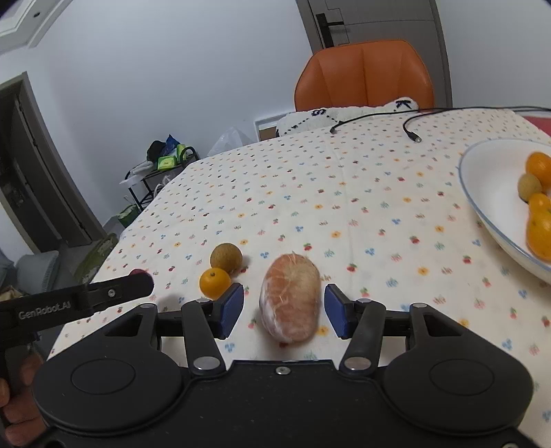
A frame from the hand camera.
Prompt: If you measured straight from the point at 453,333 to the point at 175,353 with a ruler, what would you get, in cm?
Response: 16.1

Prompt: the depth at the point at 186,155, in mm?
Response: 1712

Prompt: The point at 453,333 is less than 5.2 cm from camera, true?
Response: No

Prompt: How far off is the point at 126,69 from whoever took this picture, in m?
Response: 1.409

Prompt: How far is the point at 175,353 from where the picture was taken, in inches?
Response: 5.9

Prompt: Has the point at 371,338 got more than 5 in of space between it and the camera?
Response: No

